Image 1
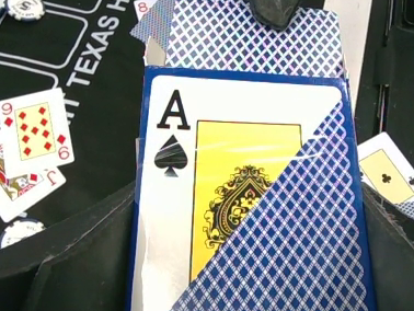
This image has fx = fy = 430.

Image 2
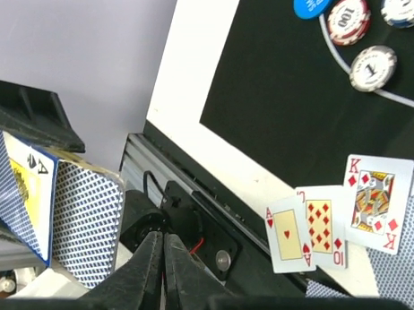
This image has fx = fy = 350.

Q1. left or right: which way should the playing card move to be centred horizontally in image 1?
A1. right

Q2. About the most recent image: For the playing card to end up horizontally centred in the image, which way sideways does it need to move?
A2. left

